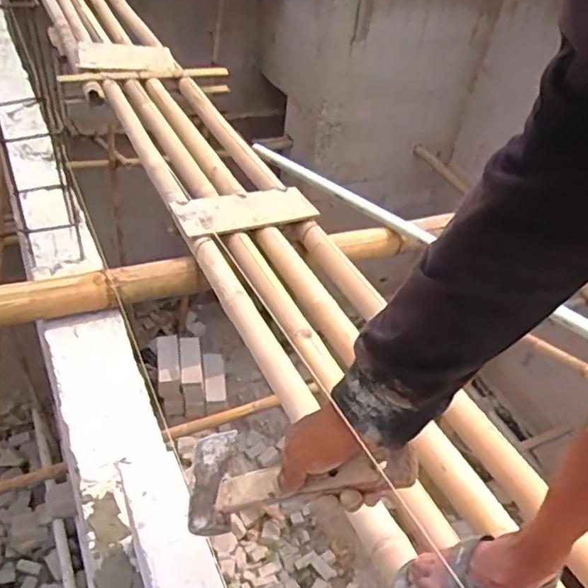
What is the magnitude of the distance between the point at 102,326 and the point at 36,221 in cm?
56.4

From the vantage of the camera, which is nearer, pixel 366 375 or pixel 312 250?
pixel 366 375

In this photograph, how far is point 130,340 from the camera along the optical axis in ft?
3.881

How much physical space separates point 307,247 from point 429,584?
32.56 inches

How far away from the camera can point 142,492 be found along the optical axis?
70.0 cm

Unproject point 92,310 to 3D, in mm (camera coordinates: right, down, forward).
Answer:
(-430, 35, 1208)

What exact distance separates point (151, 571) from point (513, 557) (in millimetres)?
425

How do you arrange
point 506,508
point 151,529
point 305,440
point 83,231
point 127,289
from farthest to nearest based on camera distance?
point 83,231, point 127,289, point 506,508, point 151,529, point 305,440

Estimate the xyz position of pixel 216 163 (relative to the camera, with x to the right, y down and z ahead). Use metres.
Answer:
(-0.206, -0.345, 1.527)

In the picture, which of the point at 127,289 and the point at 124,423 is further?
the point at 127,289

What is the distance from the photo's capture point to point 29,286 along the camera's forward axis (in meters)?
1.124

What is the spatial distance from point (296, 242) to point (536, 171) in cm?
103.3

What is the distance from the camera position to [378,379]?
422 millimetres

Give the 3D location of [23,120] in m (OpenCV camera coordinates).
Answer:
(-0.841, -0.537, 1.780)

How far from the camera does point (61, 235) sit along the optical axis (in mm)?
1399

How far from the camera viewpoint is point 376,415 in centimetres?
43.6

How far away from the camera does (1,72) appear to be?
2.142 m

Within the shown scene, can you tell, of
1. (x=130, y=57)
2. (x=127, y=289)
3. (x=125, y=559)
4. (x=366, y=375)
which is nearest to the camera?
(x=366, y=375)

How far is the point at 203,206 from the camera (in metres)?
1.341

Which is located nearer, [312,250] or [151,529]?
[151,529]

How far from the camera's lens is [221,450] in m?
0.566

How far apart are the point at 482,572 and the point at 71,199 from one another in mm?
1149

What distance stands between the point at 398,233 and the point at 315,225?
27.4 centimetres
